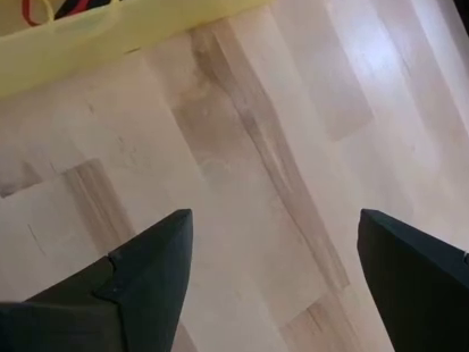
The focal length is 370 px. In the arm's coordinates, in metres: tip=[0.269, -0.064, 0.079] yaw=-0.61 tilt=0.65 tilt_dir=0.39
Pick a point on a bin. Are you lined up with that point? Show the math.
Bin: at (114, 19)
Spot straight below the gripper: (200, 229)
Gap right in the picture ≈ -0.051 m
Gap up in the picture ≈ 0.075 m
Picture right, in the arm's axes = (cos(yaw), sin(yaw)) = (cos(-0.61), sin(-0.61)) = (0.820, -0.573)
Picture up, in the arm's axes = (-sin(yaw), cos(yaw)) = (0.573, 0.820)
Move = gap right × picture right + gap up × picture up = -0.051 × (0.820, -0.573) + 0.075 × (0.573, 0.820) = (0.001, 0.091) m
New position = tip + move = (0.269, -0.064) + (0.001, 0.091) = (0.270, 0.027) m
Distance to move = √(0.001² + 0.091²) = 0.091 m
Lined up (within 0.02 m)? 0.091 ≥ 0.02, so no
